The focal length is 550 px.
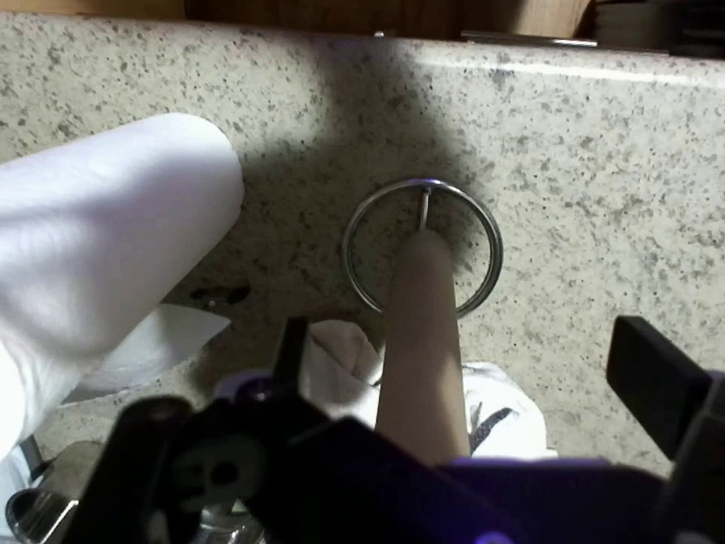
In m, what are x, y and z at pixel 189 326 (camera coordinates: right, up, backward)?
(-0.142, -0.045, -0.455)

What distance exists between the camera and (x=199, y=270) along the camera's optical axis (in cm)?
50.0

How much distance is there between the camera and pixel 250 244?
1.588 ft

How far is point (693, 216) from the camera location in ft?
1.40

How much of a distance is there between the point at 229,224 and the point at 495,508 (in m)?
0.41

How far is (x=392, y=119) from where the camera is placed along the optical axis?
1.401 ft

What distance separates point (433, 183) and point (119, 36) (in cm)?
26.9

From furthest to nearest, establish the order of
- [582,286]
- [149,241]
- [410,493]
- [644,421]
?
[582,286] → [149,241] → [644,421] → [410,493]

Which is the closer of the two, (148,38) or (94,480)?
(94,480)

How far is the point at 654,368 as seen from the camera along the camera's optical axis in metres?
0.14

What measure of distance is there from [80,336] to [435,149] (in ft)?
0.95

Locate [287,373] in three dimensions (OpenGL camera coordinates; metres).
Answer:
(-0.017, -0.023, -0.125)

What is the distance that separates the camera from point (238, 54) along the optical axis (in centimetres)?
42.2

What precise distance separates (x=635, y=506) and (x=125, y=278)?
9.99 inches

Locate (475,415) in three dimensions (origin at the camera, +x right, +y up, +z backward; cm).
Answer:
(10.0, -12.8, -49.3)

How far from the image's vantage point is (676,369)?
0.420 ft

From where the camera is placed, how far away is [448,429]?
9.55 inches

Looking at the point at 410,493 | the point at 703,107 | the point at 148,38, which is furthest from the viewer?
the point at 148,38

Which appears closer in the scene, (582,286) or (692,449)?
(692,449)

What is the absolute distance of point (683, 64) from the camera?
15.50 inches

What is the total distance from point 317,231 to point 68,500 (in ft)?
1.20

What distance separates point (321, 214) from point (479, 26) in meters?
0.75

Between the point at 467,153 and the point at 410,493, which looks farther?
the point at 467,153
